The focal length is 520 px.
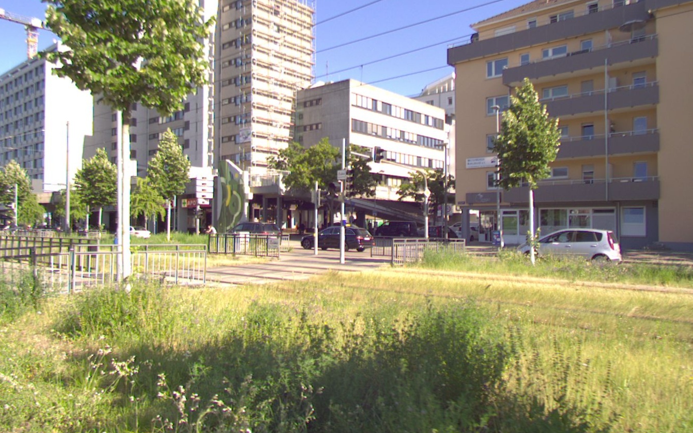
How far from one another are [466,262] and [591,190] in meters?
20.5

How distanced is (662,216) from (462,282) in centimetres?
2479

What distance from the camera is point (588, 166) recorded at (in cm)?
3472

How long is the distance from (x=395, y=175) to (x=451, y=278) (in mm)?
66258

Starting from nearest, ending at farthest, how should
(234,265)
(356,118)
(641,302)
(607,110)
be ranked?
(641,302) → (234,265) → (607,110) → (356,118)

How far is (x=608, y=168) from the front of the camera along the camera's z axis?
3392 centimetres

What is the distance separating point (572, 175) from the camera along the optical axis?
35.2 metres

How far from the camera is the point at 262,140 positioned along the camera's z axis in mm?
73574

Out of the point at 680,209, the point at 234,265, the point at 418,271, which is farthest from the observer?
the point at 680,209

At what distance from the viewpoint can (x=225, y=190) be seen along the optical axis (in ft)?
181

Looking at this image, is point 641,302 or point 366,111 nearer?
point 641,302

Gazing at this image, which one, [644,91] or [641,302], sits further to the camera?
[644,91]

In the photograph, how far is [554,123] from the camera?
17.3 meters

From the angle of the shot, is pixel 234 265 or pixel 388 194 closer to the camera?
pixel 234 265

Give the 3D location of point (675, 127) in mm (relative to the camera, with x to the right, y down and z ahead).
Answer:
(19064, -5046, 30340)

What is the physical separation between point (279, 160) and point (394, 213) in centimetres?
1600

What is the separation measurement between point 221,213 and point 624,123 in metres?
38.8

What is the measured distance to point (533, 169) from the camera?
17634 millimetres

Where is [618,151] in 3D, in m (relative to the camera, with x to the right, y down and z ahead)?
(16.72, -3.88, 32.08)

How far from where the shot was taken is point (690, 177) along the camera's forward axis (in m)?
29.9

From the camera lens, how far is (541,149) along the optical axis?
16.5 meters

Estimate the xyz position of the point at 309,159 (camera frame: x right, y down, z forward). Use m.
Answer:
(-3.69, -5.42, 49.95)

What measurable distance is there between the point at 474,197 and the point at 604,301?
30864 millimetres
